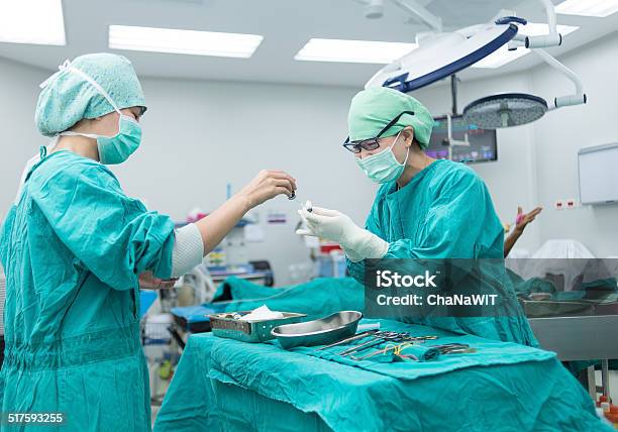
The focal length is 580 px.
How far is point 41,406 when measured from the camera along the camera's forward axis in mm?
1379

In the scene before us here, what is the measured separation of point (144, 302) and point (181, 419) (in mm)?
2261

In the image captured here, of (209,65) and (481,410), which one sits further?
(209,65)

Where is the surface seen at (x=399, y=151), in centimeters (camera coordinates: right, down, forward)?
(32, -22, 202)

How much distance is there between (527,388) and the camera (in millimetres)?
1392

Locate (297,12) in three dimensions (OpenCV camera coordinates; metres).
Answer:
(-0.09, -1.66, 4.70)

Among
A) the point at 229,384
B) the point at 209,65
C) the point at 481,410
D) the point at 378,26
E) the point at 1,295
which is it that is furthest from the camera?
the point at 209,65

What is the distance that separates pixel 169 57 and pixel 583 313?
4.51m

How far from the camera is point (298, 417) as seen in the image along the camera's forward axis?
4.71 feet

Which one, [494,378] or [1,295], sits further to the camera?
[1,295]

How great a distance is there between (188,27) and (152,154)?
185cm

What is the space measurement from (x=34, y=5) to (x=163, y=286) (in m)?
3.58

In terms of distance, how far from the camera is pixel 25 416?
1381 mm

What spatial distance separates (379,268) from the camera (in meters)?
1.82

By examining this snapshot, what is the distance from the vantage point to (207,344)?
1978mm

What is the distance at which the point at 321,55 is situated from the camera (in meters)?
5.96

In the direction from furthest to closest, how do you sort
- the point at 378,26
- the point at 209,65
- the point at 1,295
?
1. the point at 209,65
2. the point at 378,26
3. the point at 1,295

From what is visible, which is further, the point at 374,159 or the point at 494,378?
the point at 374,159

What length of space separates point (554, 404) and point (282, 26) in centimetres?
426

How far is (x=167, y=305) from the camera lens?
19.1ft

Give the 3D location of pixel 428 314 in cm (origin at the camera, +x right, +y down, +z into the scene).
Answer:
(39, 32, 188)

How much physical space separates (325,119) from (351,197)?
103cm

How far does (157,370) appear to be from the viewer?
4984mm
